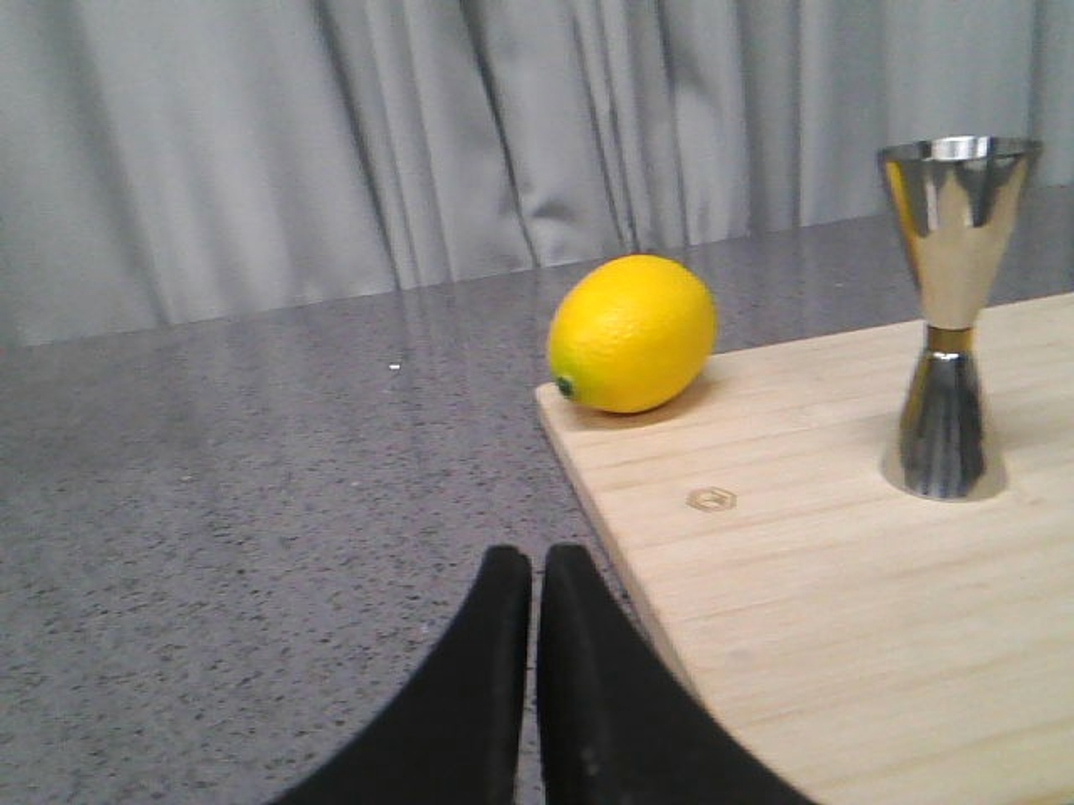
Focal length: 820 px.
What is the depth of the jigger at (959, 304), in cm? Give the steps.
Real size ≈ 12.1 cm
Edges: (959, 136), (959, 498)
Size in pixels = 498 - 136 = 362 px
Depth = focal length × real size / size in pixels = 820 × 12.1 / 362 = 27.4 cm
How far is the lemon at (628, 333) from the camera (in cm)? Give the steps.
Real size ≈ 7.6 cm
Edges: (549, 333), (717, 333)
Size in pixels = 717 - 549 = 168 px
Depth = focal length × real size / size in pixels = 820 × 7.6 / 168 = 37.1 cm
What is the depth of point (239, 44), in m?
0.630
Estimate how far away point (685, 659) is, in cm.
22.4
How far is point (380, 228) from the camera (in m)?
0.711
